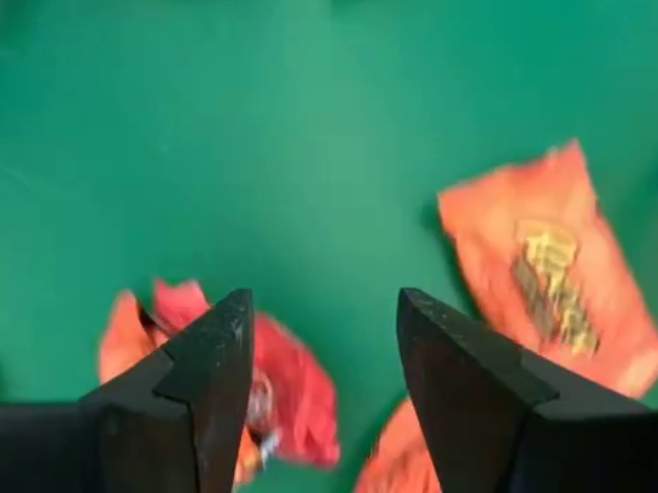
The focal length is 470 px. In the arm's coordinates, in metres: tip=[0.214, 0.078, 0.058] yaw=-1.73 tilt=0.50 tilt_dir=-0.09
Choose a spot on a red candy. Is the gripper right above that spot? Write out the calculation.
Red candy: pixel (285, 385)
Spot straight below the gripper: (318, 307)
Gap right in the image ≈ -0.011 m
Gap up in the image ≈ -0.025 m
Image right, in the arm's axes = (cos(yaw), sin(yaw)) = (cos(-1.73), sin(-1.73)) = (-0.159, -0.987)
Image up, in the arm's axes = (-sin(yaw), cos(yaw)) = (0.987, -0.159)
Move = gap right * image right + gap up * image up = -0.011 * (-0.159, -0.987) + (-0.025) * (0.987, -0.159) = (-0.023, 0.015) m
Goal = tip + move = (0.214, 0.078) + (-0.023, 0.015) = (0.191, 0.093) m
Length of the move = sqrt((-0.023)^2 + 0.015^2) = 0.027 m
Lined up (within 0.02 m)? 0.027 >= 0.02, so no
